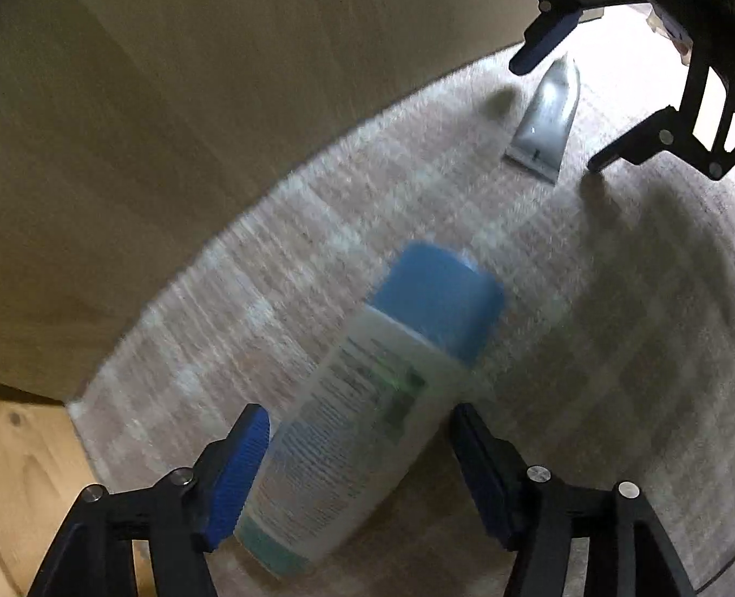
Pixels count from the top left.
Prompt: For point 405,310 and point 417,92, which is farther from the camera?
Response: Point 417,92

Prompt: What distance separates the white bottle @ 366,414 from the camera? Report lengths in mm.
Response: 98 mm

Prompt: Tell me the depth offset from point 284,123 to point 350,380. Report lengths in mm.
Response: -47 mm

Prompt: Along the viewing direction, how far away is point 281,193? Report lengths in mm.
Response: 150 mm

